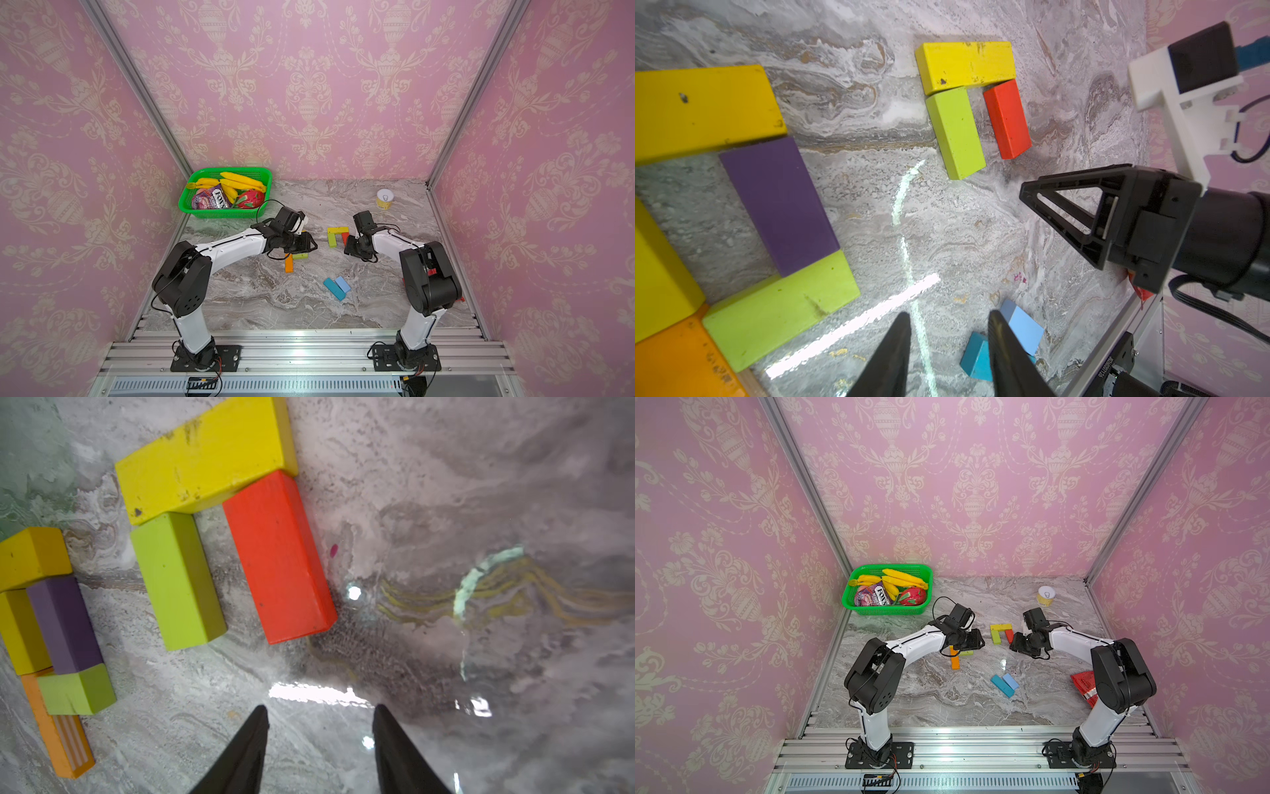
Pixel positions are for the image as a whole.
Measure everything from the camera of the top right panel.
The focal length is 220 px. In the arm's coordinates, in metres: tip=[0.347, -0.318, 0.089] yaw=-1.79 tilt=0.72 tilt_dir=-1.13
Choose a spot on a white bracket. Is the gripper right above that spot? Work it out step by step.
White bracket: at (1171, 100)
Where the gripper would land: (889, 267)
Offset right in the picture ≈ 0.141 m
Offset up in the picture ≈ 0.103 m
Picture right, in the arm's axes = (cos(yaw), sin(yaw)) = (cos(-1.79), sin(-1.79)) = (-0.217, -0.976)
Picture up, in the arm's axes = (-sin(yaw), cos(yaw)) = (0.976, -0.217)
Move = offset right × picture right + offset up × picture up = 0.141 × (-0.217, -0.976) + 0.103 × (0.976, -0.217) = (0.070, -0.160) m
Target = tip + move = (0.347, -0.318) + (0.070, -0.160) = (0.417, -0.478) m
Distance to move = √(0.070² + (-0.160)²) = 0.175 m
Lined up (within 0.02 m)? 0.175 ≥ 0.02, so no
